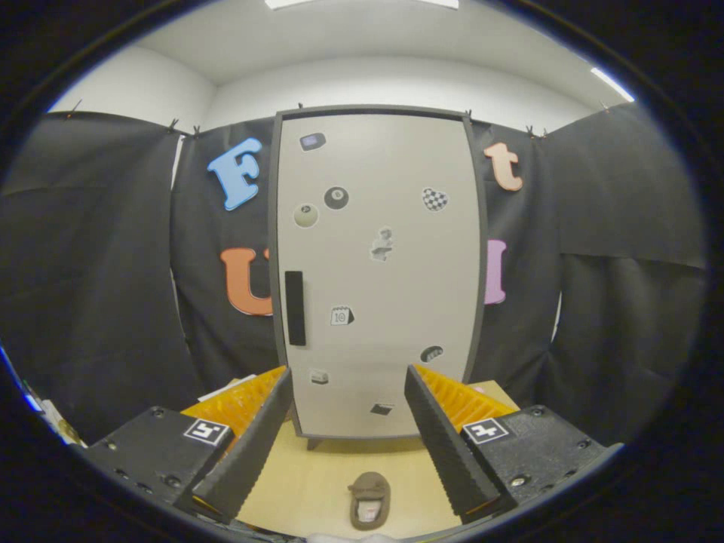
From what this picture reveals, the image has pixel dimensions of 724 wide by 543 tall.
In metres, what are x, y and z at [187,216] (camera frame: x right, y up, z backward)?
(-0.866, 0.326, -0.955)

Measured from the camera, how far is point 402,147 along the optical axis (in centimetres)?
40.5

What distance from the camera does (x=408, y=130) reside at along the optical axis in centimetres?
40.1

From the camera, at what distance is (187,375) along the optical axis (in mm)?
935

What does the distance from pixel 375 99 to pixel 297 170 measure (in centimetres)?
104.0

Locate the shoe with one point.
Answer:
(369,499)

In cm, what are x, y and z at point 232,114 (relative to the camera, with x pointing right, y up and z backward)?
(-73.1, 107.3, -96.6)

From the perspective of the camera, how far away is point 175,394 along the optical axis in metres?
0.81

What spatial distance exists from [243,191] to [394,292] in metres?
0.94

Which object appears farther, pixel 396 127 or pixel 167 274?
pixel 167 274

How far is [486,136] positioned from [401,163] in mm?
973

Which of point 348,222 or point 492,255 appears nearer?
point 348,222

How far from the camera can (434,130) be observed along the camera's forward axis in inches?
15.75

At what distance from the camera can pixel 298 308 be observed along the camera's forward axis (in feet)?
1.41

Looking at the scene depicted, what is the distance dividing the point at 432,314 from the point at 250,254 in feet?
2.80

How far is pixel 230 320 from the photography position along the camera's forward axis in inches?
39.91

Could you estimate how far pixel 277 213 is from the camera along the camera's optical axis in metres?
0.42
